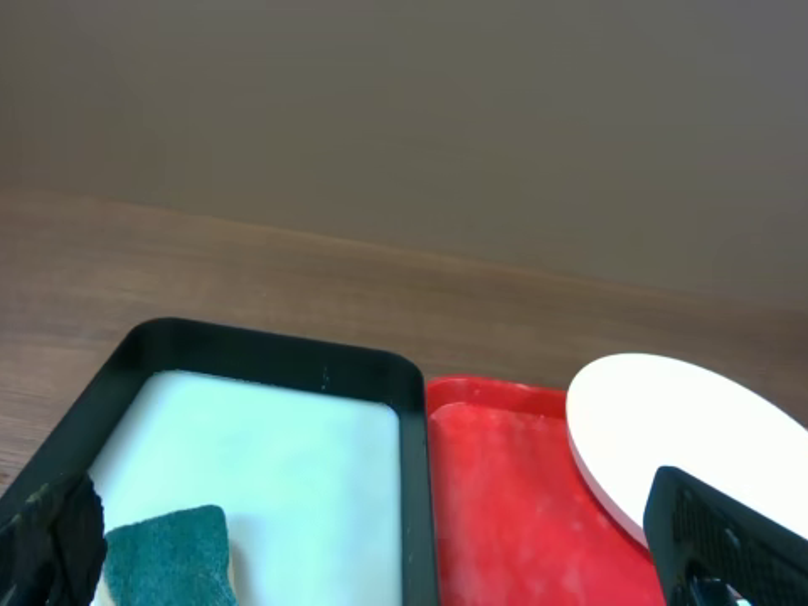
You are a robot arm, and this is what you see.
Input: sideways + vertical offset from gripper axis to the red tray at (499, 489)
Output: 7.5 centimeters right, then 17.1 centimeters down
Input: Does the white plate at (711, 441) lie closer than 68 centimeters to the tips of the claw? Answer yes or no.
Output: yes
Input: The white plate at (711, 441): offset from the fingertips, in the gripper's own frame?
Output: 24.1 centimeters right, then 18.7 centimeters down, then 23.5 centimeters forward
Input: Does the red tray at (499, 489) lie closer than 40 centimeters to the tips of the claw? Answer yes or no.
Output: yes
